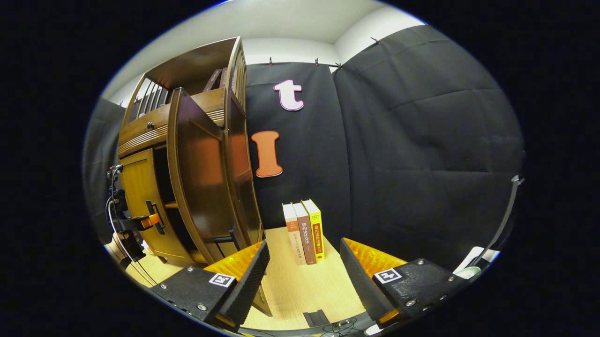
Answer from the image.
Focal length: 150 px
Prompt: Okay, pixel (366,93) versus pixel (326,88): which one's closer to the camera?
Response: pixel (366,93)

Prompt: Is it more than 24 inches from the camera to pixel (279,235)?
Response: yes

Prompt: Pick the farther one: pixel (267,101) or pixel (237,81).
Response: pixel (267,101)

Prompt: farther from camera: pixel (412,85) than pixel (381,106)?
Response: no

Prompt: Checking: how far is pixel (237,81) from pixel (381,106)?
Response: 32.8 inches

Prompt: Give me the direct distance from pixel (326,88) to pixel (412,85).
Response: 28.4 inches

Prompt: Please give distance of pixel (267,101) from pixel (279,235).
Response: 40.3 inches

